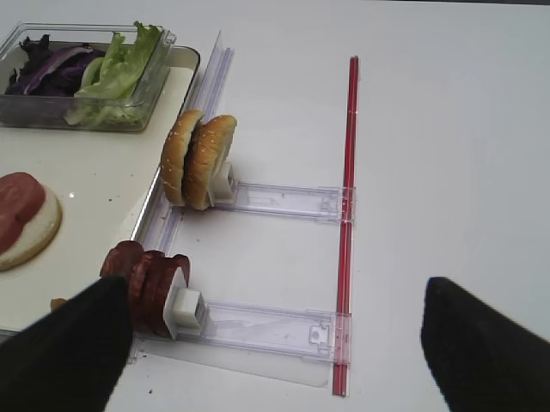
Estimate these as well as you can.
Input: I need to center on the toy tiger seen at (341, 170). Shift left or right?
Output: I don't see a toy tiger.
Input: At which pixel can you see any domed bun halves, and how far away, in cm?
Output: (198, 160), 35 centimeters
